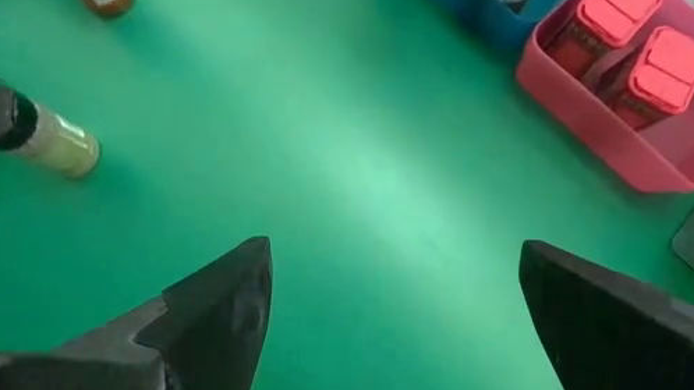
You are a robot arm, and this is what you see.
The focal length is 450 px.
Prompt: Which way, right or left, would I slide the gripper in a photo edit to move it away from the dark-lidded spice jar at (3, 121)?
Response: right

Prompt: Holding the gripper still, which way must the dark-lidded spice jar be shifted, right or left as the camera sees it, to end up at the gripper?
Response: right

